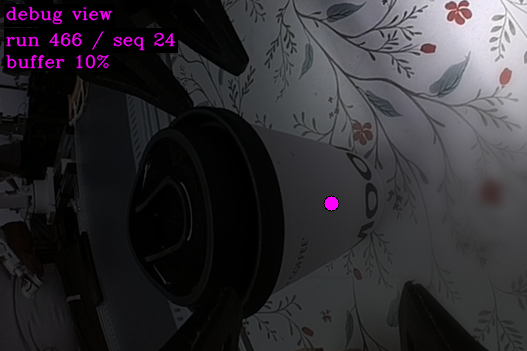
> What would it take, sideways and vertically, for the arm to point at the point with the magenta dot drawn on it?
The horizontal and vertical correction to target the point with the magenta dot drawn on it is 0.7 cm to the right and 0.0 cm up.
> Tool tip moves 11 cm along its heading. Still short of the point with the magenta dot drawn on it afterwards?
no
